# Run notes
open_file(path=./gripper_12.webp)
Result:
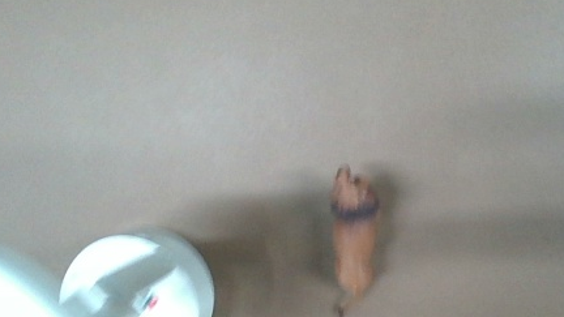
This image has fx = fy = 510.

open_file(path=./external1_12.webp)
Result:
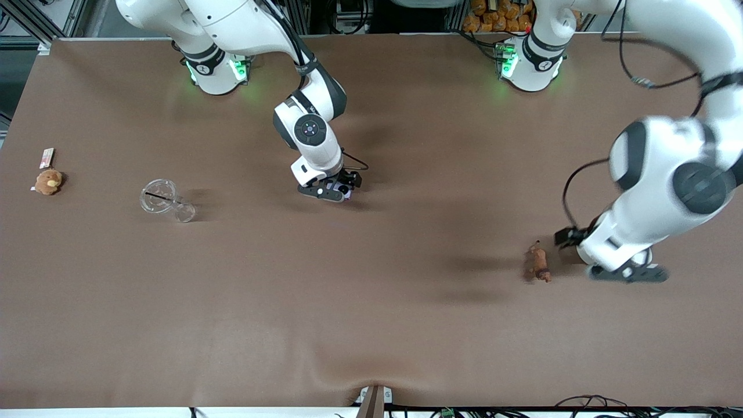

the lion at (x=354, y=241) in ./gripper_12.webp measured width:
3.0 centimetres
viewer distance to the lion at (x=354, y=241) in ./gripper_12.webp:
35.0 centimetres
